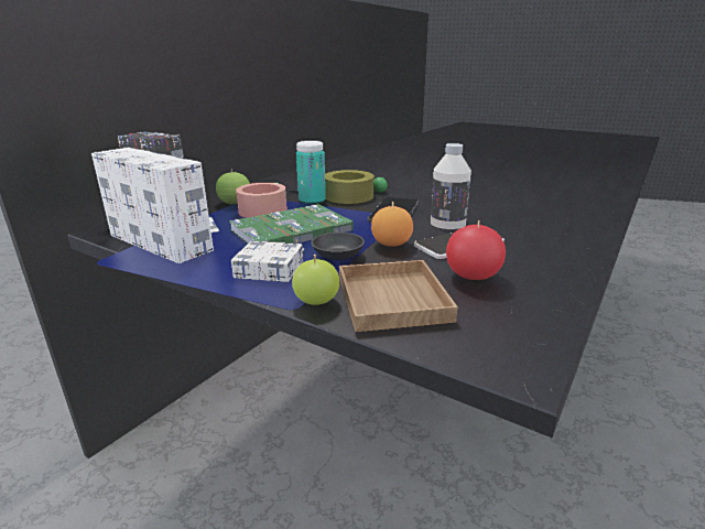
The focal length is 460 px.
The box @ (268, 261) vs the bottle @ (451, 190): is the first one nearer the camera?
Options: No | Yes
Yes
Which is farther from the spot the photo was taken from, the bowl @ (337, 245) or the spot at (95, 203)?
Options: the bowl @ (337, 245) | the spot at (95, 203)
the spot at (95, 203)
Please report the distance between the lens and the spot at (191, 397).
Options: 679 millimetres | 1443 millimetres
1443 millimetres
